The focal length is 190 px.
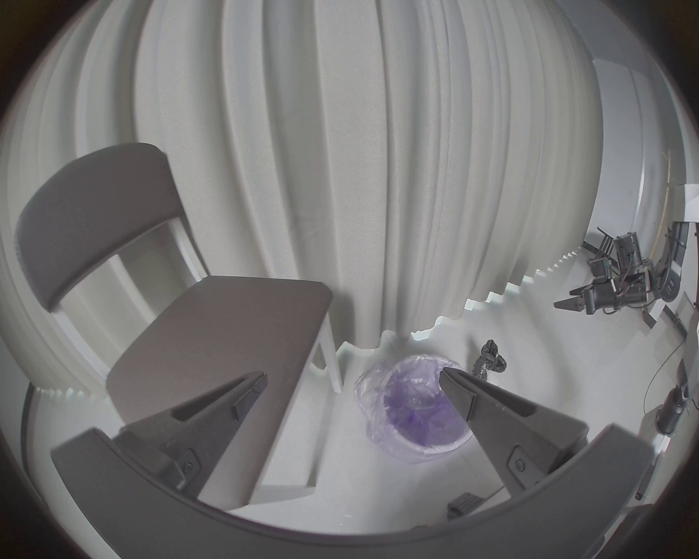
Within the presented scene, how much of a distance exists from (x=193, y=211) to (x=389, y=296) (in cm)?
64.4

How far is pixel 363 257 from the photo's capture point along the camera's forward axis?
1.668 ft

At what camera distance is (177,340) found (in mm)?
250

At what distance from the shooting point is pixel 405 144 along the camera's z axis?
38.9 centimetres

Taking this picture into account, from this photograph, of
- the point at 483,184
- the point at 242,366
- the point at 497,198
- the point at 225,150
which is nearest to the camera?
the point at 242,366

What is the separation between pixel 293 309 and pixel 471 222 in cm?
62.3

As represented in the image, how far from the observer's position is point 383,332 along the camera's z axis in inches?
32.03

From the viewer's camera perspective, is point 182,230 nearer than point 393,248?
Yes

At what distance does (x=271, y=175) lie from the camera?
306mm

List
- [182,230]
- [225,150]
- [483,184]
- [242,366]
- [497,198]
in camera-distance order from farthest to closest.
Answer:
[497,198], [483,184], [182,230], [225,150], [242,366]

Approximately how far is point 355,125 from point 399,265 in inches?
16.52

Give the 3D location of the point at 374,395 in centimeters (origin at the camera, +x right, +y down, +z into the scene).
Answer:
(5.7, 25.1, 37.6)

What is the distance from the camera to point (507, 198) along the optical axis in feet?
1.904

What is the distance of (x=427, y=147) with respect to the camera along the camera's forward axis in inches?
14.35

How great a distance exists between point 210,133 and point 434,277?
738 millimetres

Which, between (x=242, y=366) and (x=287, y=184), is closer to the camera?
(x=242, y=366)

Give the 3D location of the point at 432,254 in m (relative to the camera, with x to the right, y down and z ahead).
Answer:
(0.261, -0.080, 0.552)

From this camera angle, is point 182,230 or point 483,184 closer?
point 182,230

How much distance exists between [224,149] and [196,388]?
0.448 metres

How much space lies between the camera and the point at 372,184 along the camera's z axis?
0.397 meters

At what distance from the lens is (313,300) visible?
320mm

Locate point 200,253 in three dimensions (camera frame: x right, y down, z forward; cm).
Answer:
(-39.0, -7.2, 41.8)

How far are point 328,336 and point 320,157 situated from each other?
0.410 m
